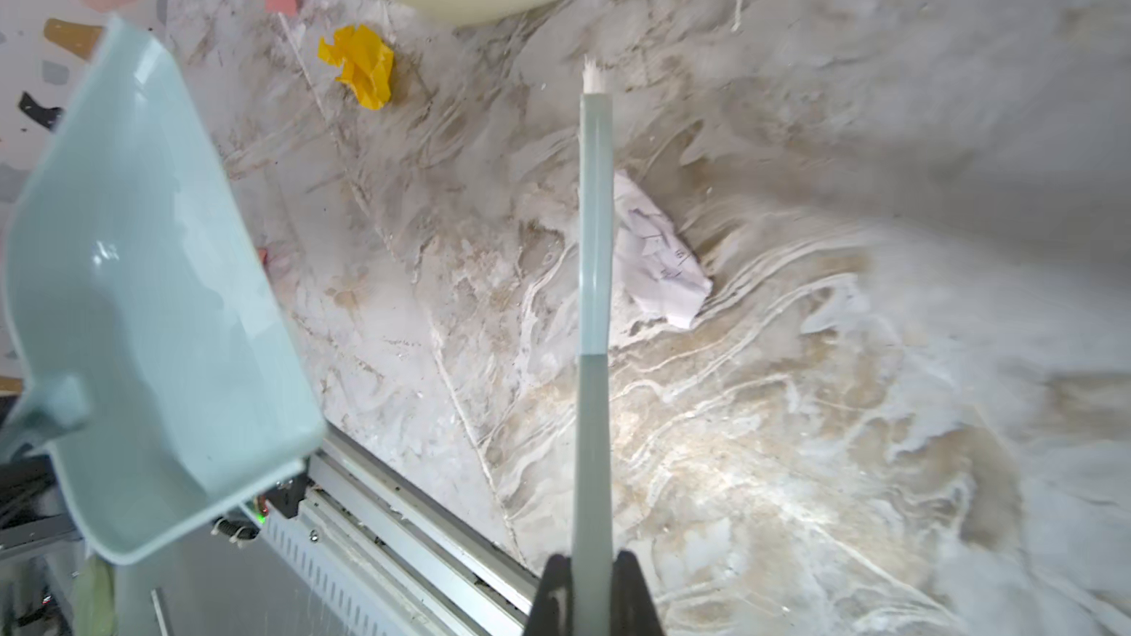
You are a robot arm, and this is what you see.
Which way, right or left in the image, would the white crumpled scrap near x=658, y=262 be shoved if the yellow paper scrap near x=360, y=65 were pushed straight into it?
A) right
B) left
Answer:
A
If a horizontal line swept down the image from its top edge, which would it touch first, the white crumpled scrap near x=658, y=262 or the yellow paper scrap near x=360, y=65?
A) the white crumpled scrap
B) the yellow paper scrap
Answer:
B
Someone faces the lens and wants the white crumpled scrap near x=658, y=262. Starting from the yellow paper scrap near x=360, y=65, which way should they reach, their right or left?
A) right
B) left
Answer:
B
